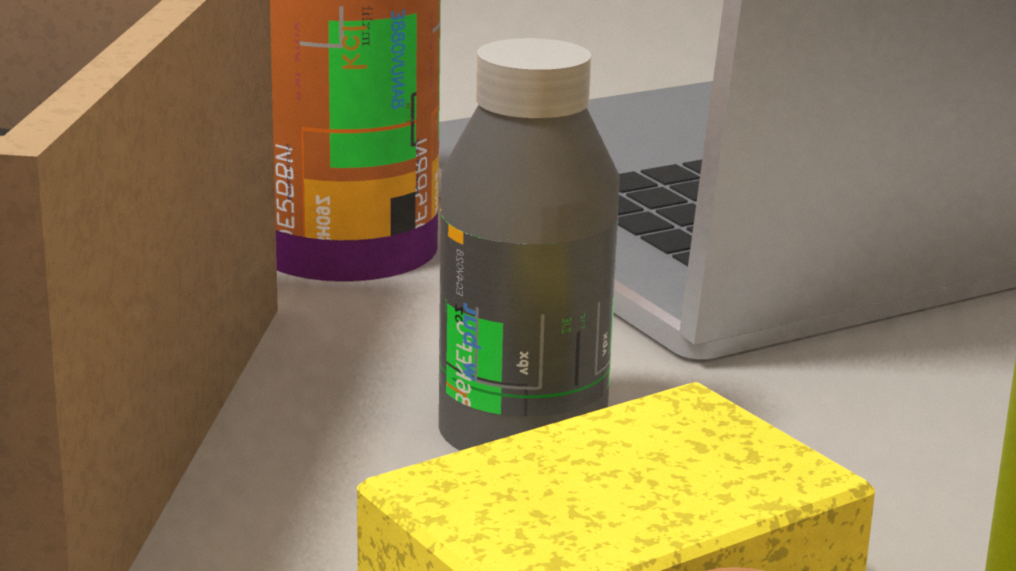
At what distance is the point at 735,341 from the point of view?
22.63 inches

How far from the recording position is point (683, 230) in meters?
0.645

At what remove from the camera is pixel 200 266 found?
0.503 meters

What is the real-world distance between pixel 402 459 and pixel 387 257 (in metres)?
0.130

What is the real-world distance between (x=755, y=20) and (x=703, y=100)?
0.875ft

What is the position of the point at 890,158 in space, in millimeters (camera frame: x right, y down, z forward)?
(117, -39, 572)

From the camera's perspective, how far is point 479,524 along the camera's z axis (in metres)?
0.411

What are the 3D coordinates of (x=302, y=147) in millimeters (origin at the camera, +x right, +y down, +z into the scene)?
(-67, -45, 610)

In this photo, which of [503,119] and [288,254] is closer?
[503,119]

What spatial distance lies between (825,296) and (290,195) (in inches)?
7.01

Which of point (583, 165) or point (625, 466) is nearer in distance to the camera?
point (625, 466)

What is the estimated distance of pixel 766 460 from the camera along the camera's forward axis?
44.2 cm

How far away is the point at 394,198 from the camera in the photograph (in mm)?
621

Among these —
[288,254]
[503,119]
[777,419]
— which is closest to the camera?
[503,119]

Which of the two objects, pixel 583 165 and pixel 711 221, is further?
pixel 711 221

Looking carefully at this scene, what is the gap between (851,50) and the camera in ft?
1.784

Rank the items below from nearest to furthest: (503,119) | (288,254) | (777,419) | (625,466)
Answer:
(625,466) < (503,119) < (777,419) < (288,254)

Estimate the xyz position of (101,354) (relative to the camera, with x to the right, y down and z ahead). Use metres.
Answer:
(-0.092, 0.016, 0.423)

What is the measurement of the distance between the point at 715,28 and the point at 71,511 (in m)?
0.596

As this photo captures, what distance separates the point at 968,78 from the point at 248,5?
0.220 m

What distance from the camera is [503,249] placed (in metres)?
0.486

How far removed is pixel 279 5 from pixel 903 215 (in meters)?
0.209

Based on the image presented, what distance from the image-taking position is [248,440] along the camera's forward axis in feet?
1.705
